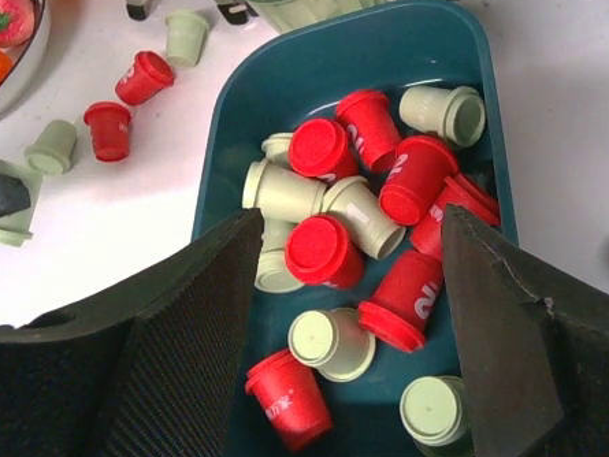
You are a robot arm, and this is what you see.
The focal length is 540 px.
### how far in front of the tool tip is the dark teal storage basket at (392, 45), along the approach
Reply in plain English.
Only counting the approach direction, the dark teal storage basket at (392, 45) is forward of the fingertip plane by 17.9 centimeters.

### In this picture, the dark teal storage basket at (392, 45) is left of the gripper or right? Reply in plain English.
The dark teal storage basket at (392, 45) lies to the gripper's right.

